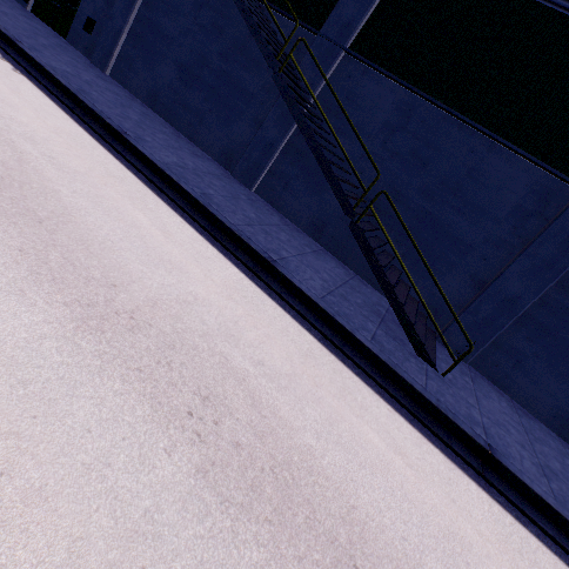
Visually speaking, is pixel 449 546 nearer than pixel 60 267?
No

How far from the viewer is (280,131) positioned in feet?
37.7

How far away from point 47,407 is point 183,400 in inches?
49.8

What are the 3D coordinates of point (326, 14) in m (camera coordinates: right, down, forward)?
(1.22, -8.03, 10.71)

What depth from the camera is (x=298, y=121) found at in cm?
885

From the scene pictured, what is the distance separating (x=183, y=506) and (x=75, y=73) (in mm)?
12785

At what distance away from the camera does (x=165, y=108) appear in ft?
42.9

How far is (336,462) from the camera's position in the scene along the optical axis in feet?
14.9

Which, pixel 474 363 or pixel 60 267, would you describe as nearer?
pixel 60 267

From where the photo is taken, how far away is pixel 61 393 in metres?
2.97

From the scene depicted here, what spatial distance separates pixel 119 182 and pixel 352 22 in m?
8.22

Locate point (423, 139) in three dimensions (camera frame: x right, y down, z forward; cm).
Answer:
(376, -400, 1040)

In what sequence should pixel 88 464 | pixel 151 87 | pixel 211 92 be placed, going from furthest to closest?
pixel 151 87
pixel 211 92
pixel 88 464

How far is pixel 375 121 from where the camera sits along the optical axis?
423 inches

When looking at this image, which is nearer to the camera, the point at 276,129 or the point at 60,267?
the point at 60,267

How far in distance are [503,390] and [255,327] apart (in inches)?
322

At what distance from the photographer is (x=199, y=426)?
11.9 feet

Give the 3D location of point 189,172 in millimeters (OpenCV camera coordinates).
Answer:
(-2523, -2985, 9544)

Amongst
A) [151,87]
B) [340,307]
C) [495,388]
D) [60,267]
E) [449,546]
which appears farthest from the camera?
[151,87]

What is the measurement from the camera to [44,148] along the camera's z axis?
6.09 metres

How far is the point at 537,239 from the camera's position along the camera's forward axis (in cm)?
975

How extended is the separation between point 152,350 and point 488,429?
670 centimetres

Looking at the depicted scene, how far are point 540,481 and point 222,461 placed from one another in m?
6.40
